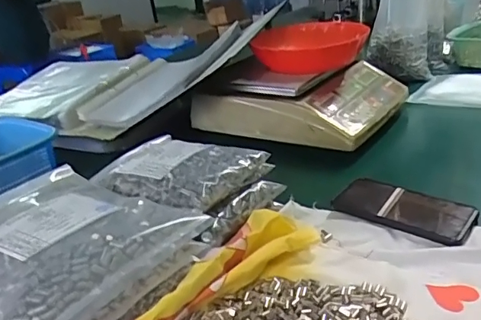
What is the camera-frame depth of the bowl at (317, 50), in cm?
83.7
